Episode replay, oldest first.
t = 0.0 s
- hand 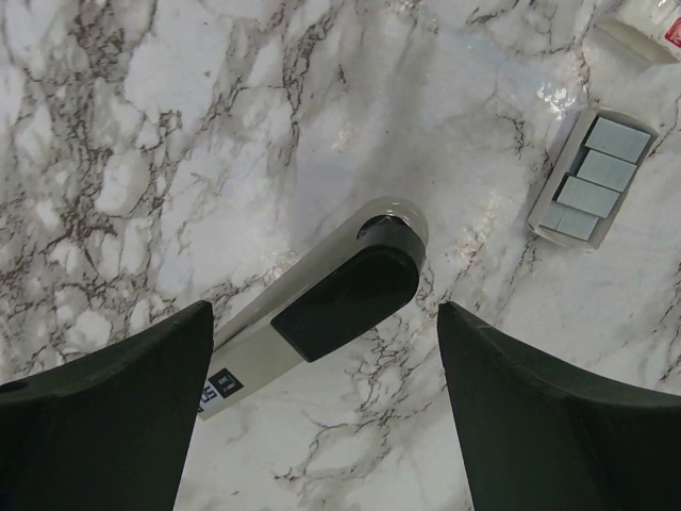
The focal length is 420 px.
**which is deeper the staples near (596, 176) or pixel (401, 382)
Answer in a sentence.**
The farther one is pixel (401, 382).

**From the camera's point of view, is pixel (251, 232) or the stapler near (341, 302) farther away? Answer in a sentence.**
It's pixel (251, 232).

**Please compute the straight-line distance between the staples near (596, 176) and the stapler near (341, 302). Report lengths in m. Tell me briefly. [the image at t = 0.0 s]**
Close to 0.124m.

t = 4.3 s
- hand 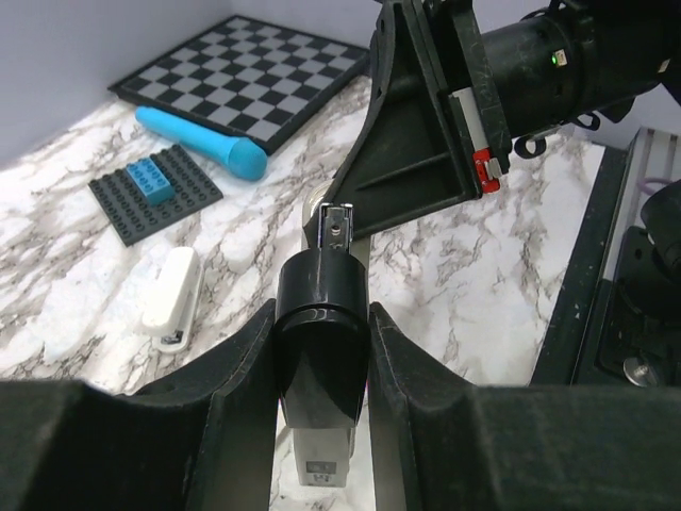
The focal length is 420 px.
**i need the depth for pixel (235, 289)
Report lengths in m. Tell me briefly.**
Around 0.440m.

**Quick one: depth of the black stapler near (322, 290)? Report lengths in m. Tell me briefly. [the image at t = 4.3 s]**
Maybe 0.114m.

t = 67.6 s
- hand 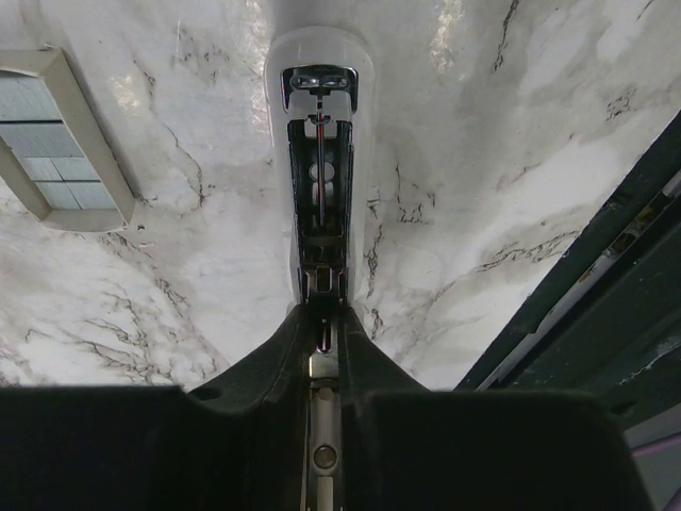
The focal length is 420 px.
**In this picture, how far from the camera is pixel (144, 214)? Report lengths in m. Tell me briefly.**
0.157m from the camera.

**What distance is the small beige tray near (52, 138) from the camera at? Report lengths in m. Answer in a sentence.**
The depth is 0.120m.

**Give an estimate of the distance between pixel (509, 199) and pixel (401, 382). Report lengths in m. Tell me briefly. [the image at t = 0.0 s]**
Roughly 0.114m in a straight line.

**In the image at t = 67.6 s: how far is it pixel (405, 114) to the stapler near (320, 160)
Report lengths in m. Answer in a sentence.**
The distance is about 0.034m.

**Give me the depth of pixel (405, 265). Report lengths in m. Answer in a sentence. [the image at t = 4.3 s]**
Pixel (405, 265) sits about 0.457m away.

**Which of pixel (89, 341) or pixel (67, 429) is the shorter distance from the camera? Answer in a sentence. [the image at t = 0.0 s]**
That's pixel (67, 429).

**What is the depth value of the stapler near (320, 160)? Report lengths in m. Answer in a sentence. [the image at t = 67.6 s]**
The stapler near (320, 160) sits about 0.111m away.

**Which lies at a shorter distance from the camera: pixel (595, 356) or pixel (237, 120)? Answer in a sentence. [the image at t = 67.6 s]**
Pretty sure it's pixel (237, 120).

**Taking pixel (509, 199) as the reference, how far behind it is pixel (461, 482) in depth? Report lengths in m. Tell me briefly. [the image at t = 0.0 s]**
Roughly 0.057m.

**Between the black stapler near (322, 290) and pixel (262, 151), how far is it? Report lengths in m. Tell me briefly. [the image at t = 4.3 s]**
roughly 0.445m

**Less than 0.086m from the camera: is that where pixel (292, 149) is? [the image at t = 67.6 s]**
No

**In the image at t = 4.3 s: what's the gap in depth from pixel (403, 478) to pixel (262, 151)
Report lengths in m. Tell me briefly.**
About 0.461m further away.

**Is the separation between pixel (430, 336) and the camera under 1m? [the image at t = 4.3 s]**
Yes

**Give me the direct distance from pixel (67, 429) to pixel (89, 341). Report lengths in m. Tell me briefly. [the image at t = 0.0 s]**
roughly 0.204m

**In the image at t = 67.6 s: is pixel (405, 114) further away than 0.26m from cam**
No

